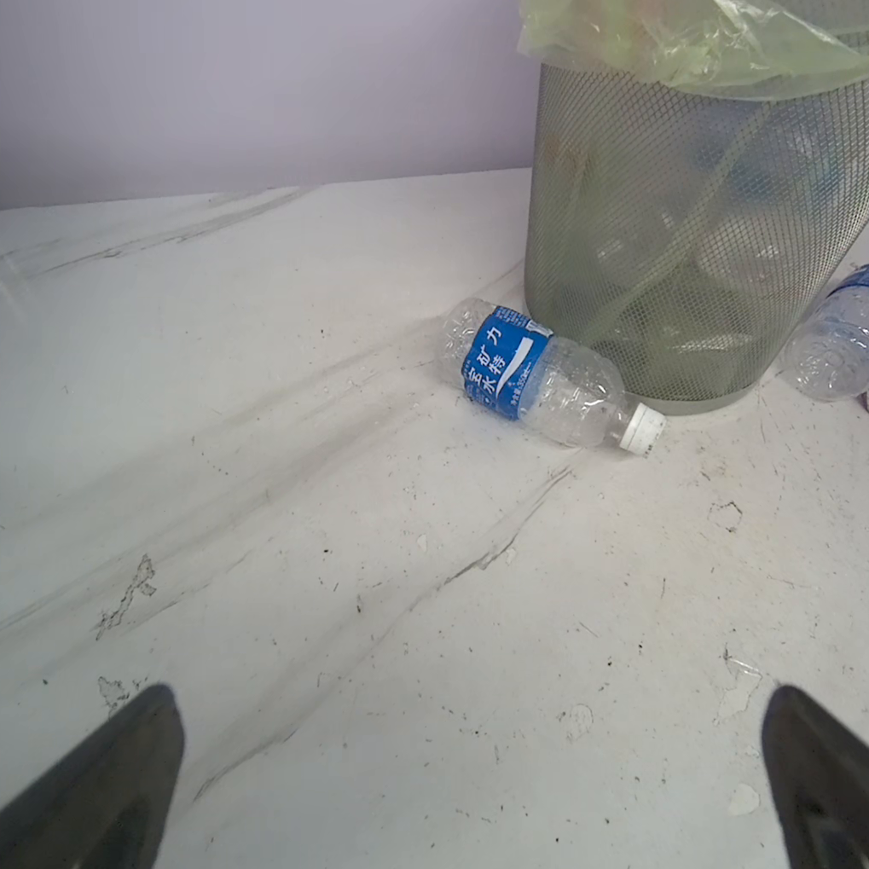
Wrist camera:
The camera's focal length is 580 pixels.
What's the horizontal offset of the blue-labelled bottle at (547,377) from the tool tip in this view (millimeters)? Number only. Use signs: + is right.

52

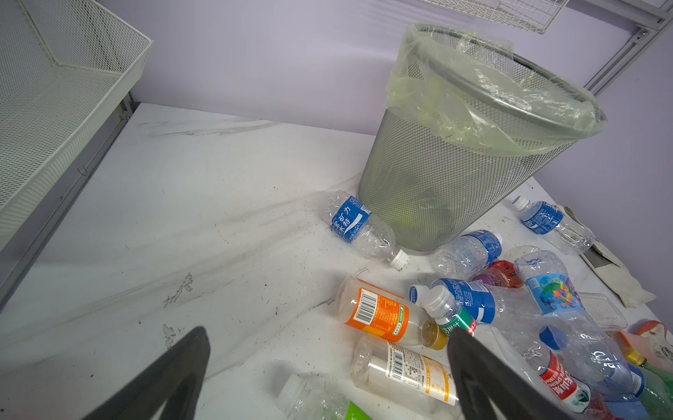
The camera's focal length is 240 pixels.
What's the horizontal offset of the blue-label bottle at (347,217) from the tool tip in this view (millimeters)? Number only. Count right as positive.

34

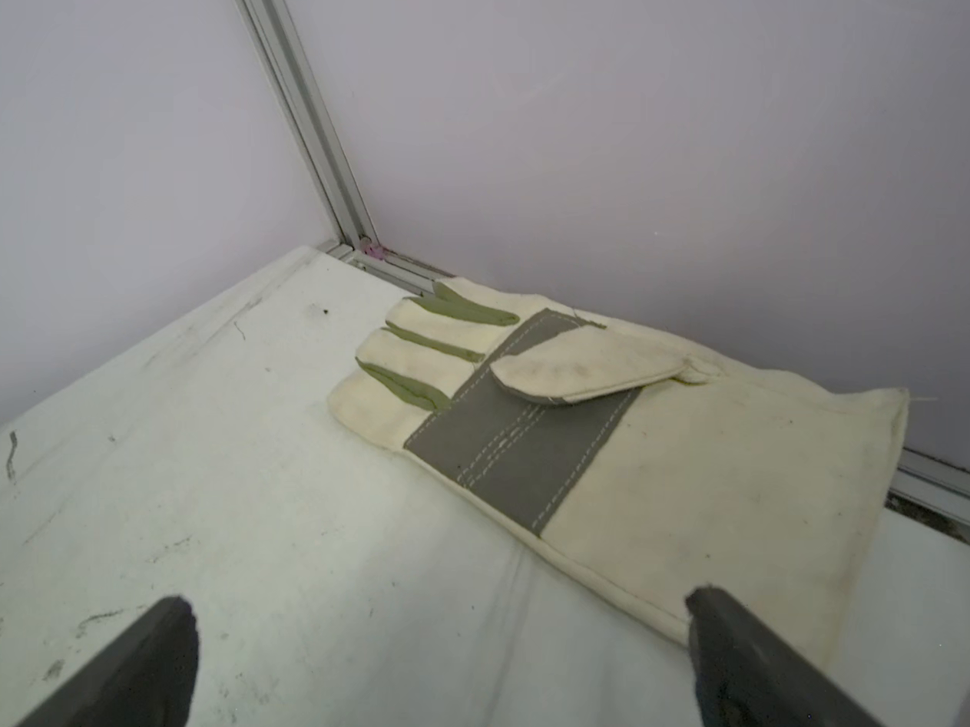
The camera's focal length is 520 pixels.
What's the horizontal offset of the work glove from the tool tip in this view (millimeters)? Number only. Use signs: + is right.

82

